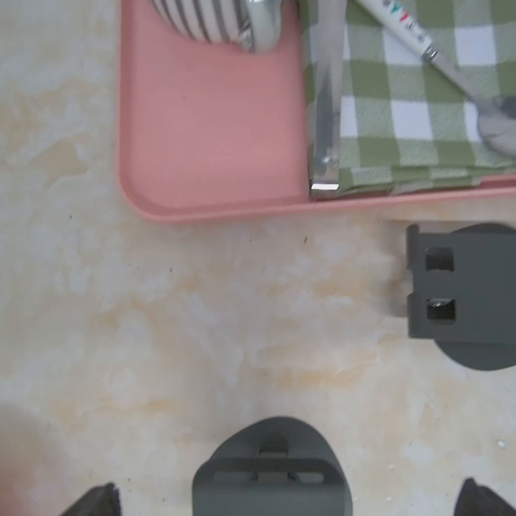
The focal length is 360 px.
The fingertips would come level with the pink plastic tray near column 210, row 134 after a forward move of 192 millimeters.
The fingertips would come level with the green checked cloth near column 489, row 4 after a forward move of 224 millimeters.
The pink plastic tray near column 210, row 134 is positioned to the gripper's left.
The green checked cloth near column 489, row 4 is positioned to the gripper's right.
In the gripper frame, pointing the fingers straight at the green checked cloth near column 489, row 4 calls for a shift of 136 millimeters to the right and 139 millimeters up.
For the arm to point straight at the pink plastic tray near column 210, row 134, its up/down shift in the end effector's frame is 68 millimeters up.
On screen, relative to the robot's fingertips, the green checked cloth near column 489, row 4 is higher.
